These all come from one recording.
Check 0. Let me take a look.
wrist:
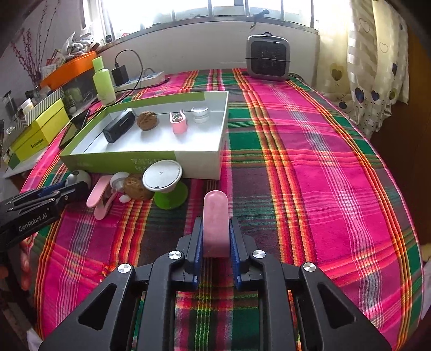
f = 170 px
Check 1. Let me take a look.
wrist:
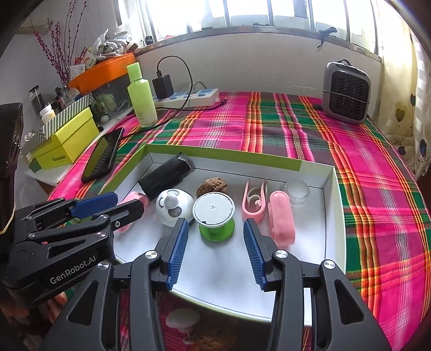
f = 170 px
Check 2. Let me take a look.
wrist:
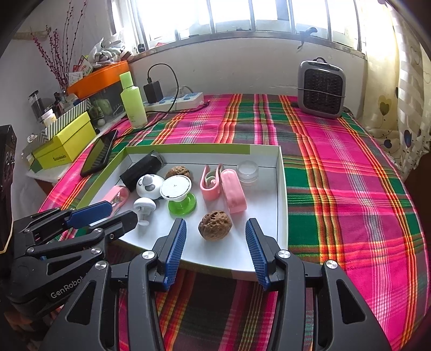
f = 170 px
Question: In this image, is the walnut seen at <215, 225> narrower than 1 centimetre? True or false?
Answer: false

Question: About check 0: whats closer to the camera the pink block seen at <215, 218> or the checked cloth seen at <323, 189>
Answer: the pink block

